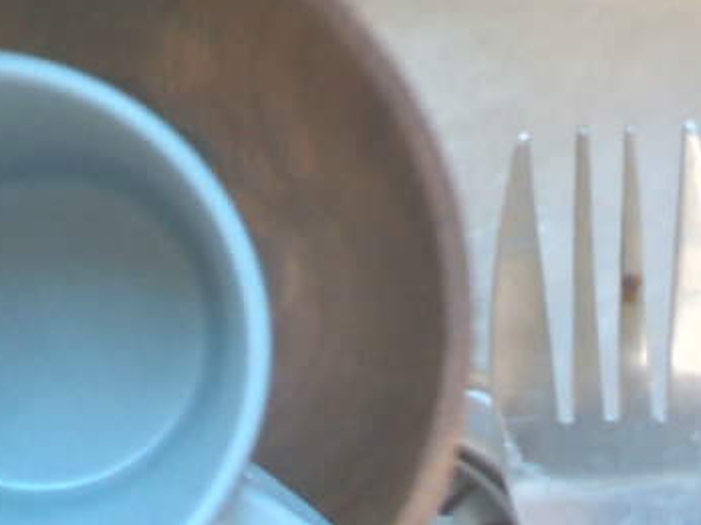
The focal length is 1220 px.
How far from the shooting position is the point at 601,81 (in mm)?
302

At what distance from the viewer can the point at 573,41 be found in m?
0.303

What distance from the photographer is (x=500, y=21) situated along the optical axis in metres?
0.303

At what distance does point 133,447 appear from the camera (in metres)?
0.244

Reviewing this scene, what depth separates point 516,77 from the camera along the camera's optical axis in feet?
0.992

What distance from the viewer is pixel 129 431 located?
0.245 m

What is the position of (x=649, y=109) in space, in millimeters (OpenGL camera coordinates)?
(74, 38, -301)

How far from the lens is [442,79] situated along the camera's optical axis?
11.90 inches

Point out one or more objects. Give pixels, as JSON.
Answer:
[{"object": "wooden bowl", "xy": [367, 244]}]

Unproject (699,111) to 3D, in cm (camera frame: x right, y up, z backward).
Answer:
(8.6, 3.7, -30.1)

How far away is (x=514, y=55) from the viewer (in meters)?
0.303
